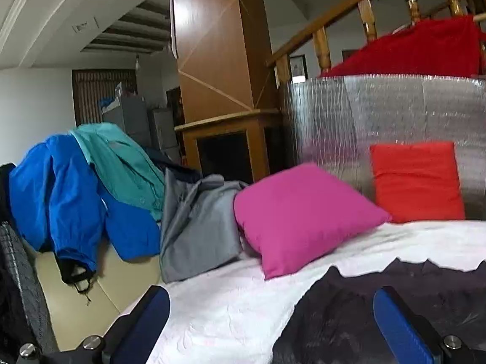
Q: teleop here, will the pink pillow at 294,216 fit between the pads at 70 cm open? (Y/N)
A: Y.
Q: The pink pillow at 294,216 and the large dark garment at 331,343: which is further from the camera?
A: The pink pillow.
Q: How far away does the red pillow at 415,178 sit from the point where this was shot? In cm, please.
A: Approx. 92.6 cm.
